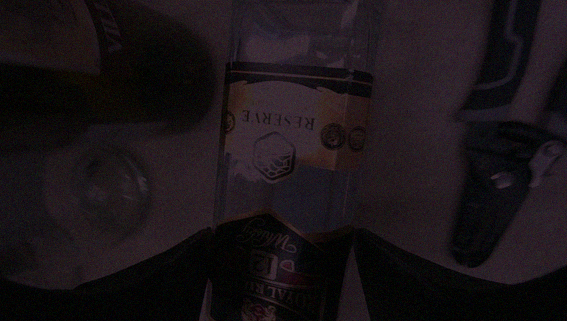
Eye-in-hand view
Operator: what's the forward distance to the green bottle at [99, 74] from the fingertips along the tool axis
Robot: 1.8cm
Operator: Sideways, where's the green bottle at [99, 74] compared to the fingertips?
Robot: Left by 6.8cm
